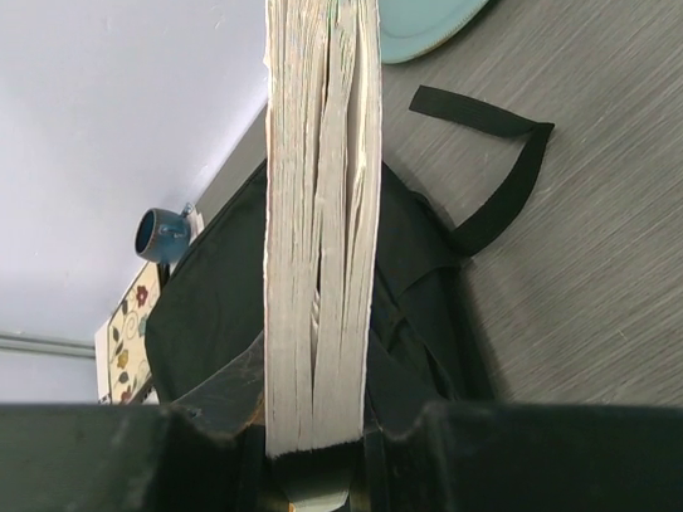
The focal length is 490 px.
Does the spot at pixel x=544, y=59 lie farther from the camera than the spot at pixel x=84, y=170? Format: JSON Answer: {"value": false}
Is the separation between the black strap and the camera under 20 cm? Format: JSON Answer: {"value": false}
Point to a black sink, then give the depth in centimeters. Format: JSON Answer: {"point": null, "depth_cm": null}
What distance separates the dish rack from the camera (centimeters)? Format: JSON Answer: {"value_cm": null}
